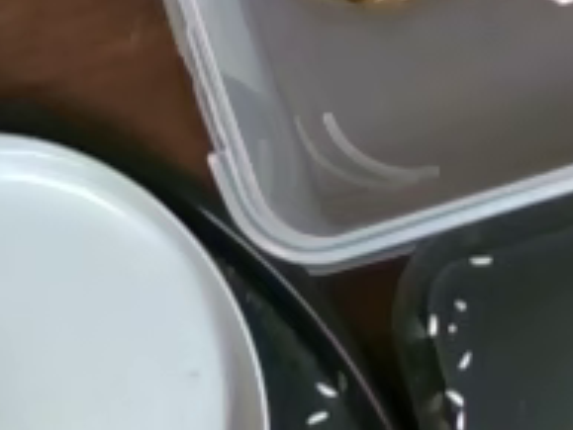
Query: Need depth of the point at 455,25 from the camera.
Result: 11.8 inches
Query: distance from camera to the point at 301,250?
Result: 11.4 inches
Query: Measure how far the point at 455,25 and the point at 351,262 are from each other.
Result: 3.0 inches
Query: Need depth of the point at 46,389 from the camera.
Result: 12.1 inches
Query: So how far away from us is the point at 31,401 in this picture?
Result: 12.1 inches
